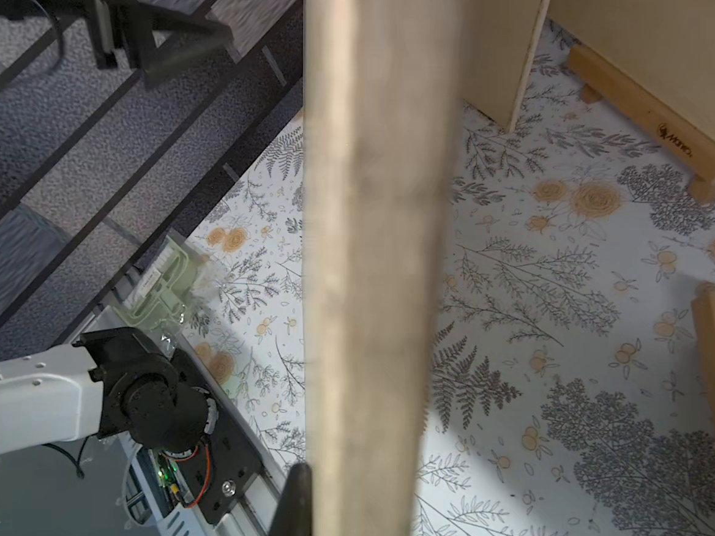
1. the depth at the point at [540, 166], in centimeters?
about 45.0 centimeters
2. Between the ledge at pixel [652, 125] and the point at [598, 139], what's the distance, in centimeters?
about 7.0 centimeters
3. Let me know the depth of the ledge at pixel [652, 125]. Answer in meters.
about 0.370 meters
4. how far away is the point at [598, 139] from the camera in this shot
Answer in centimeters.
about 43.9 centimeters
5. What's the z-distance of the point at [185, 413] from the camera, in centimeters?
about 41.2 centimeters
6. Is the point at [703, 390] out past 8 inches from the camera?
yep
